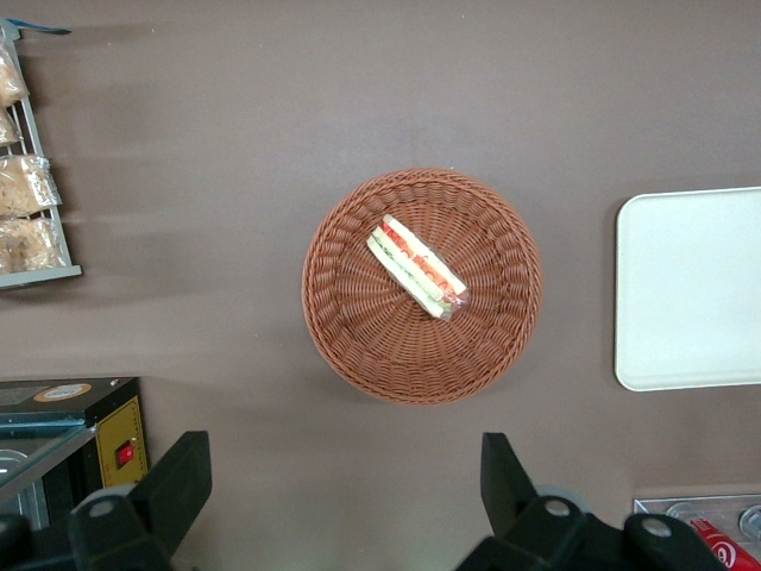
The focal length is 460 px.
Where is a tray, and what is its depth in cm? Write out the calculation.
Pixel: (687, 273)
Edges: (687, 192), (687, 387)
Size in the image = 387 - 192 = 195 px
True size ~ 26.4 cm
Depth = focal length * true size / size in the image = 460 * 26.4 / 195 = 62.3 cm
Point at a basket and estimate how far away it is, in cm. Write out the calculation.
Pixel: (402, 356)
Edges: (302, 287), (541, 287)
Size in the image = 541 - 302 = 239 px
True size ~ 29.0 cm
Depth = focal length * true size / size in the image = 460 * 29.0 / 239 = 55.8 cm
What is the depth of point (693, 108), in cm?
57.8
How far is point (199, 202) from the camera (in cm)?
60.2
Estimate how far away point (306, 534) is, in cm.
67.3
